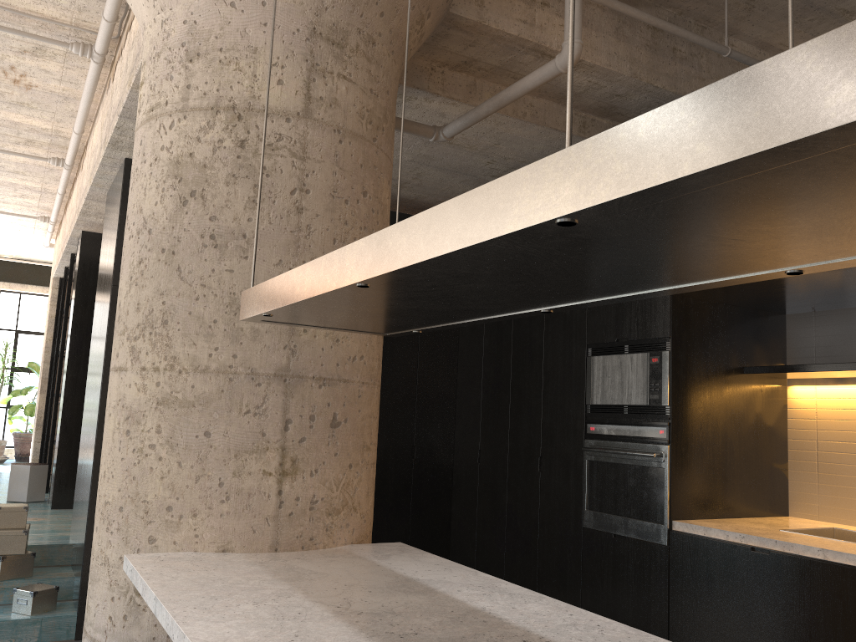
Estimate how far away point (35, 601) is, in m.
4.444
